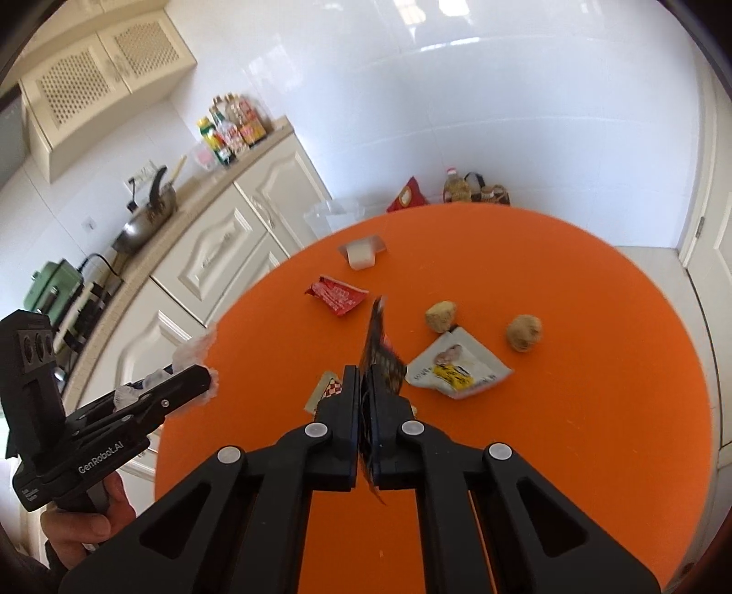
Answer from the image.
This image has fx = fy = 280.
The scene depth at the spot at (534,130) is 28 in.
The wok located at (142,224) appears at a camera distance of 27 in.
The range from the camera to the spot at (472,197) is 38 in.
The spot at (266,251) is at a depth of 37 in.
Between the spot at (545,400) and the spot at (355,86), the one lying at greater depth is the spot at (355,86).
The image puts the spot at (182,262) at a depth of 27 in.
